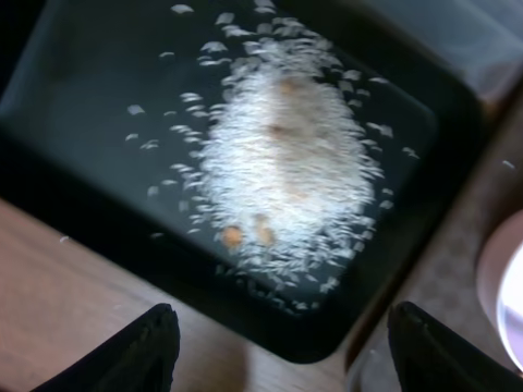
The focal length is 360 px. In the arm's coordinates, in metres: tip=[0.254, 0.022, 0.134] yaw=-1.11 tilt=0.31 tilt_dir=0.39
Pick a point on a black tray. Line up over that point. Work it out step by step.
Black tray: pixel (72, 89)
Where the gripper would land: (274, 217)
Error right in the image ≈ -0.129 m
Error up in the image ≈ 0.081 m
Image right, in the arm's axes = (cos(yaw), sin(yaw)) = (cos(-1.11), sin(-1.11)) = (0.445, -0.896)
Image up, in the arm's axes = (-sin(yaw), cos(yaw)) = (0.896, 0.445)
Move = error right * image right + error up * image up = -0.129 * (0.445, -0.896) + 0.081 * (0.896, 0.445) = (0.015, 0.152) m
New position = tip + move = (0.254, 0.022) + (0.015, 0.152) = (0.269, 0.174) m
Length of the move = sqrt(0.015^2 + 0.152^2) = 0.153 m
Lined up before the move (within 0.02 m)? 0.153 >= 0.02, so no
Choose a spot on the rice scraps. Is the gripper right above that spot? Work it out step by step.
Rice scraps: pixel (289, 163)
Where the gripper would land: (274, 217)
Error right in the image ≈ 0.008 m
Error up in the image ≈ 0.035 m
Image right, in the arm's axes = (cos(yaw), sin(yaw)) = (cos(-1.11), sin(-1.11)) = (0.445, -0.896)
Image up, in the arm's axes = (-sin(yaw), cos(yaw)) = (0.896, 0.445)
Move = error right * image right + error up * image up = 0.008 * (0.445, -0.896) + 0.035 * (0.896, 0.445) = (0.035, 0.008) m
New position = tip + move = (0.254, 0.022) + (0.035, 0.008) = (0.289, 0.030) m
Length of the move = sqrt(0.035^2 + 0.008^2) = 0.036 m
Lined up (within 0.02 m)? 0.036 >= 0.02, so no
